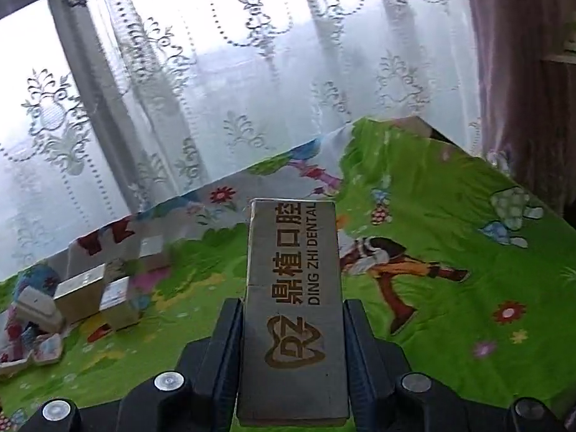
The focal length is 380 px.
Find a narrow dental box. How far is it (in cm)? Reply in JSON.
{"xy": [294, 314], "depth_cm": 11.0}
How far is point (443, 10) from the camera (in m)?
0.881
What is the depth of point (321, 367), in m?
0.100
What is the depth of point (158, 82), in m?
0.644
